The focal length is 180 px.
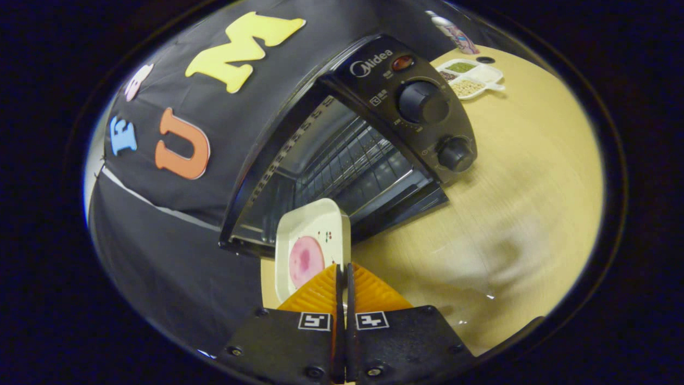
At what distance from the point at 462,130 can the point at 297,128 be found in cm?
13.7

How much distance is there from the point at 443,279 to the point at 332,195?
239 millimetres

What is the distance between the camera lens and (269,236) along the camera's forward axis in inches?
10.90

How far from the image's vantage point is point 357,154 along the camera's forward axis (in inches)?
11.65

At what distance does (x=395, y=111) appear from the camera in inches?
3.96

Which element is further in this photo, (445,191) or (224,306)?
(224,306)

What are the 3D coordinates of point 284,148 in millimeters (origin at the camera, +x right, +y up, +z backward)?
(-43, 38, -122)

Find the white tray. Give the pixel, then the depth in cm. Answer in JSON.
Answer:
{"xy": [315, 232], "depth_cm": 19.5}

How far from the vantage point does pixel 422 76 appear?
7.9 centimetres

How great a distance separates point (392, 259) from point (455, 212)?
11.2cm

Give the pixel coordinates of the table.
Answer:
[525, 177]

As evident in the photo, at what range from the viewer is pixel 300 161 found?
41.0 centimetres

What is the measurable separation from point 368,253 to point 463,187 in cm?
17.7

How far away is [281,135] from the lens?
0.370ft

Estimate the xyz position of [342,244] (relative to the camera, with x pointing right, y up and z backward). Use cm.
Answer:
(0.0, -5.2, -14.7)

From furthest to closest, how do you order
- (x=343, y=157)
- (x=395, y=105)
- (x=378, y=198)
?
(x=343, y=157)
(x=378, y=198)
(x=395, y=105)

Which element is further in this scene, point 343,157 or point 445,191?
point 343,157

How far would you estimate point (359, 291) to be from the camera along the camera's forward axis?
0.096 meters

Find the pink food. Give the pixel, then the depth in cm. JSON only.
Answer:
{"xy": [303, 259], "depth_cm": 19.2}

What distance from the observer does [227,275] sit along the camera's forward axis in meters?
0.665
